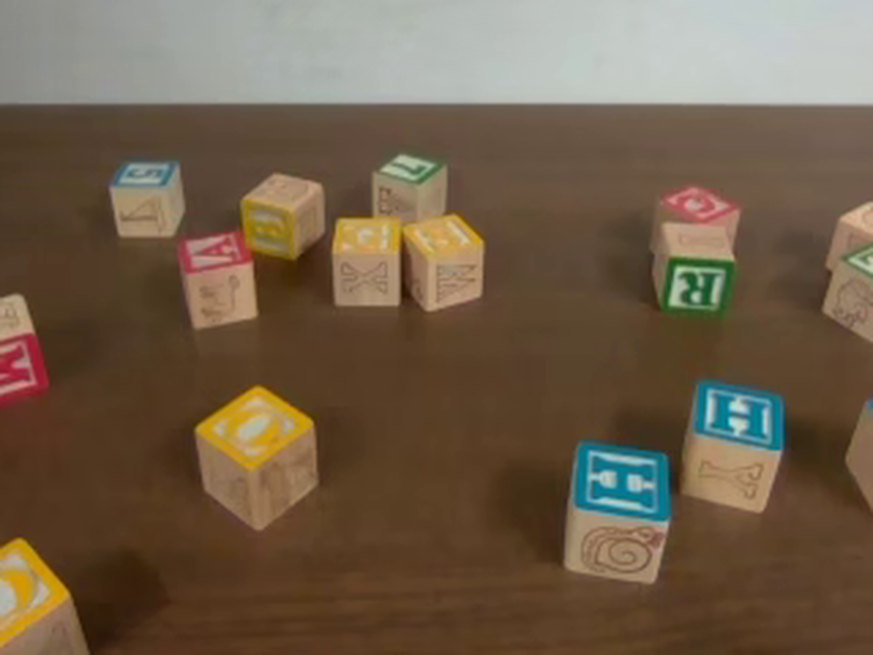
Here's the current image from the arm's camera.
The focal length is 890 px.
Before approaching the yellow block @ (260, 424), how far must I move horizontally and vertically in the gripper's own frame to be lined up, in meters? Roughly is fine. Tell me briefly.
Shift 0.06 m left and 0.13 m down.
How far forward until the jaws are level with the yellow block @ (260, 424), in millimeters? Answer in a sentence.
Projected onto the approach axis, the distance from the fingertips to the yellow block @ (260, 424) comes to 174 mm.
